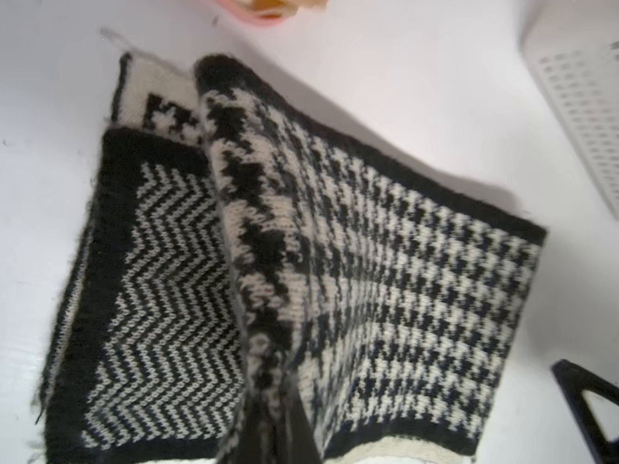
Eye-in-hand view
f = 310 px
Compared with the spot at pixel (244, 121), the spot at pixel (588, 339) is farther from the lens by 29 centimetres.
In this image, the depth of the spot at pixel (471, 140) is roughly 31 centimetres.
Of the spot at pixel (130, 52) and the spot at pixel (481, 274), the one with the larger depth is the spot at pixel (481, 274).
